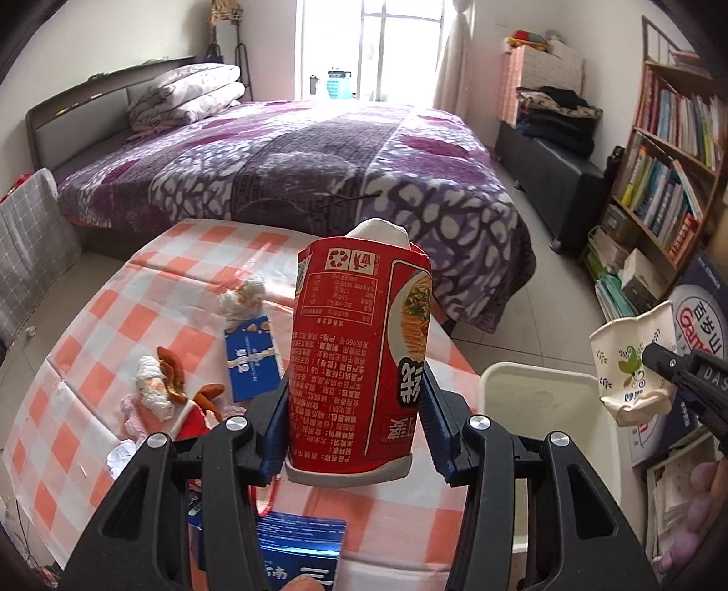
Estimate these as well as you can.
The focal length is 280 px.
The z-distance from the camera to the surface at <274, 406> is 0.09 m.
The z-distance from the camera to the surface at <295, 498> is 0.19 m.
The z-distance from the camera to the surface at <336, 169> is 0.46 m.
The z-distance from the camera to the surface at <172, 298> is 0.34 m.
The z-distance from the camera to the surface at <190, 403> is 0.18 m.
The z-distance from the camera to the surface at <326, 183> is 0.45 m.
